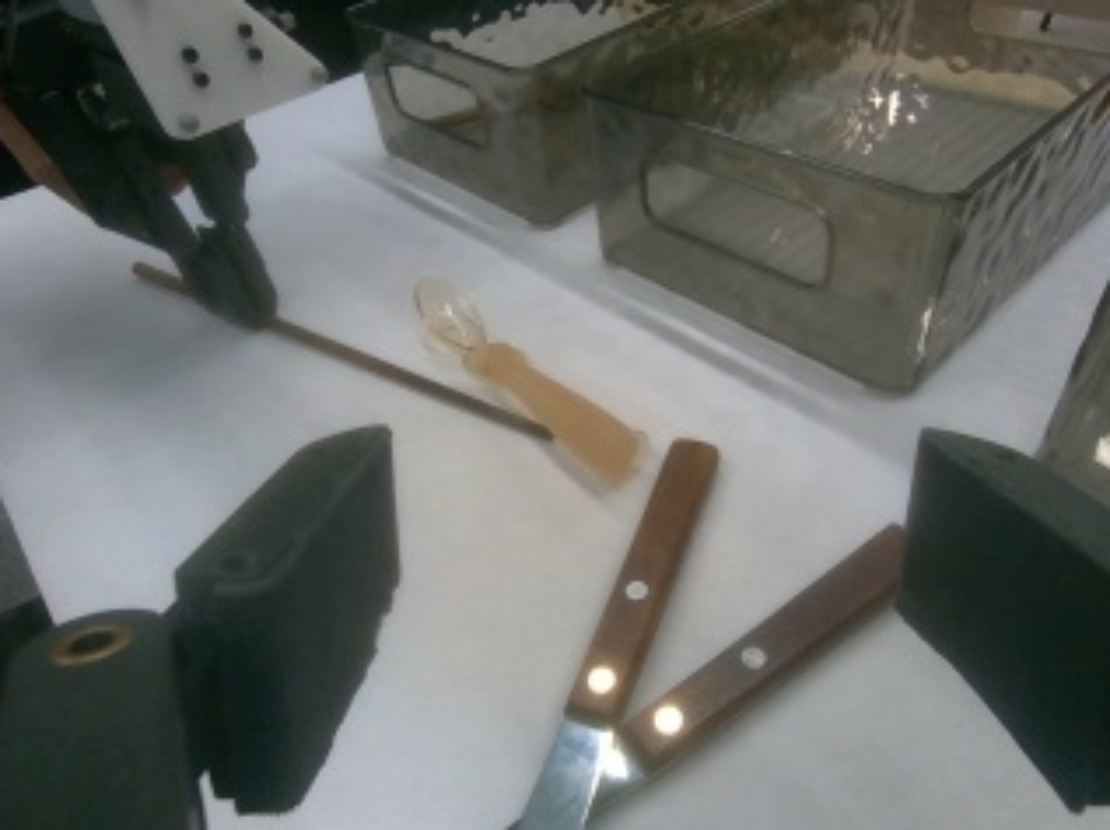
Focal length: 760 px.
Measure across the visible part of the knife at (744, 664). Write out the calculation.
Real size: about 1.3 cm
Edges: (731, 647), (765, 691)
Apparent size = sqrt((765 - 731)^2 + (691 - 647)^2) = 56 px
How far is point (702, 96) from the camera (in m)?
0.34
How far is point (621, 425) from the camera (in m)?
0.26
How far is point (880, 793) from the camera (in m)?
0.17
